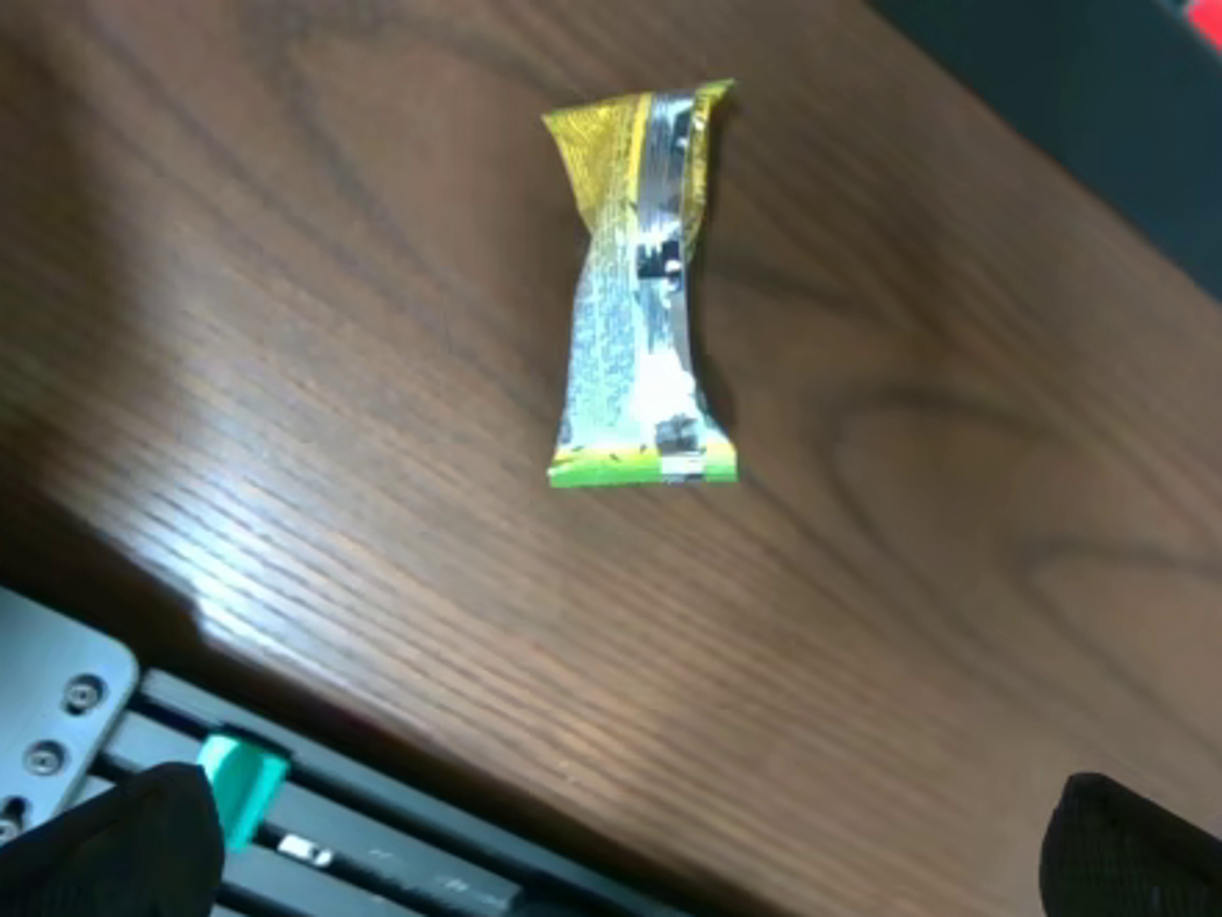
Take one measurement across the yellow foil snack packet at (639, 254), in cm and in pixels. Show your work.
Real size ~ 11.2 cm
Opposite edges: (637, 96), (643, 484)
Size in pixels = sqrt((643 - 637)**2 + (484 - 96)**2) = 388 px
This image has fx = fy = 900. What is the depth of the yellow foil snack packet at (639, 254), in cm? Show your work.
Distance = focal length * real size / size in pixels = 900 * 11.2 / 388 = 26.0 cm
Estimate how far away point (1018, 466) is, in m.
0.329
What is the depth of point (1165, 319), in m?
0.340
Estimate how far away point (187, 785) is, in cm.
9.2
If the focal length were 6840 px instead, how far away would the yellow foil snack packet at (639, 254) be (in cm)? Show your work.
Distance = focal length * real size / size in pixels = 6840 * 11.2 / 388 = 197.4 cm
